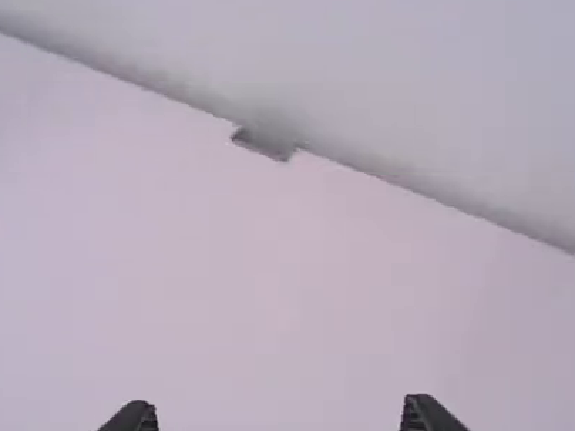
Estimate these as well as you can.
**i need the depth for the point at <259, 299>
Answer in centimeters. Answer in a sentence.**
Looking through the camera, the point at <259, 299> is about 44.4 cm away.

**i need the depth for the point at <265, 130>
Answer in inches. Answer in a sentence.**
The point at <265, 130> appears at a camera distance of 23.9 in.

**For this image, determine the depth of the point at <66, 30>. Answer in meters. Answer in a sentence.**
The range from the camera to the point at <66, 30> is 0.654 m.

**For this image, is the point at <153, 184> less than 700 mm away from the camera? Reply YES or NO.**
YES.

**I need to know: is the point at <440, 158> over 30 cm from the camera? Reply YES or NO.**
YES.

